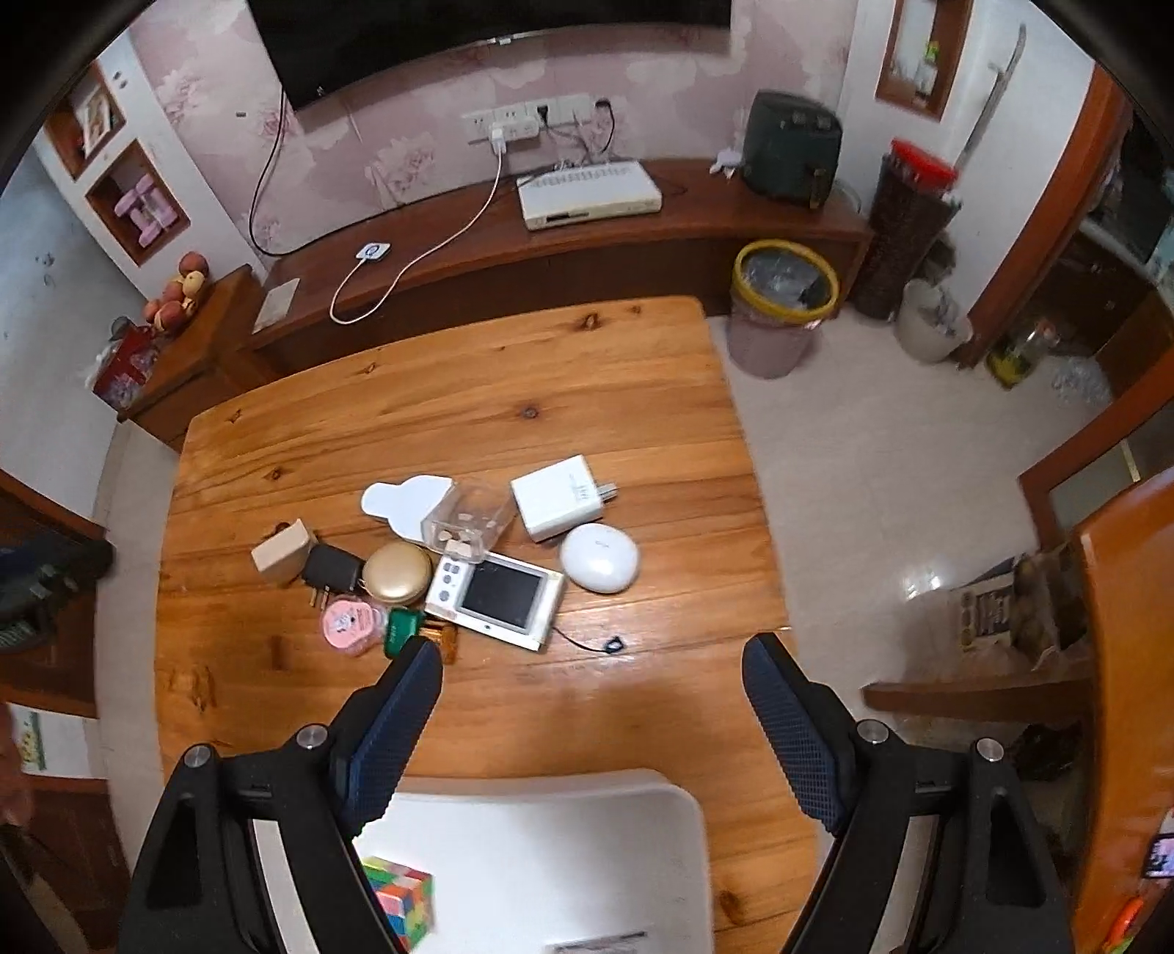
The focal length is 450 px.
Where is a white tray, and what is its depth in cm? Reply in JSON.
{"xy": [544, 823], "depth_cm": 25.8}
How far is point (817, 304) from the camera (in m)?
0.873
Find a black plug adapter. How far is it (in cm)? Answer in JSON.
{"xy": [332, 571], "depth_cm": 30.6}
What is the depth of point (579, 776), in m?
0.258
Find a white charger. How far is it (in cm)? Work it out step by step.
Pixel: (558, 497)
Edges: (519, 514), (596, 483)
Apparent size = √((596 − 519)² + (514 − 483)²) = 83 px
Actual size ≈ 5.7 cm
Depth = focal length × actual size / apparent size = 450 × 5.7 / 83 = 30.9 cm
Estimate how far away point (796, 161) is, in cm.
73.9
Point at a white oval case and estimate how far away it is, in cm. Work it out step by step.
Pixel: (600, 556)
Edges: (560, 545), (639, 572)
Apparent size = √((639 − 560)² + (572 − 545)²) = 83 px
Actual size ≈ 5.6 cm
Depth = focal length × actual size / apparent size = 450 × 5.6 / 83 = 30.4 cm
